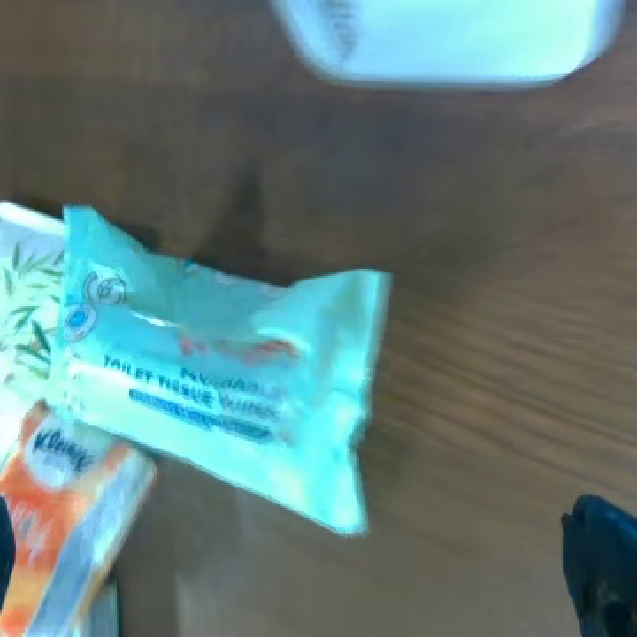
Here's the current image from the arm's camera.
Operator: left or right of the gripper, the green packet?
Robot: left
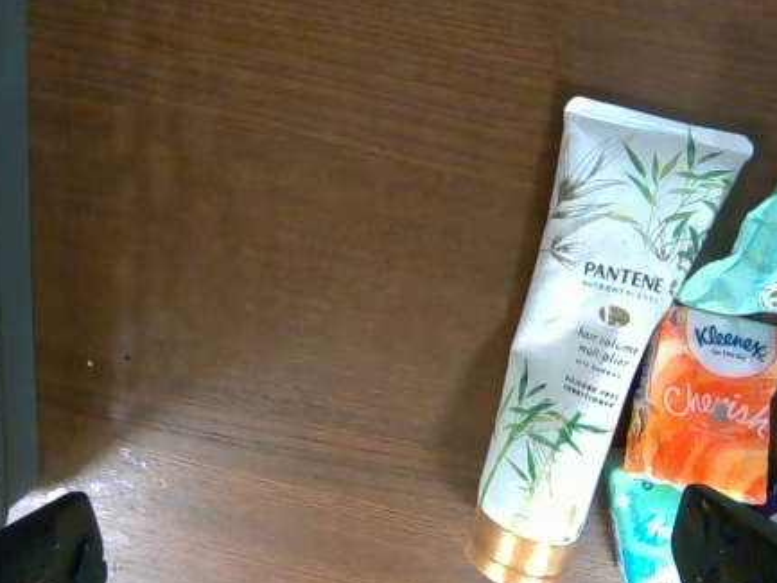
Operator: left or right of the gripper, the orange tissue pack?
Robot: right
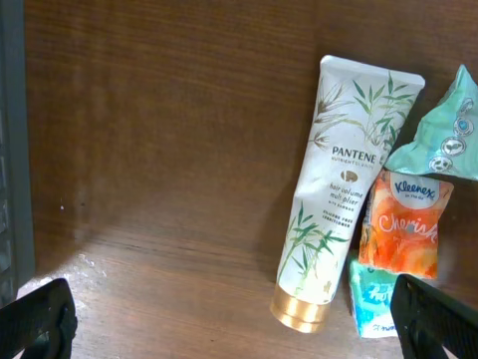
Operator: left or right of the gripper, the Pantene tube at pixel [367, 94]?
Robot: right
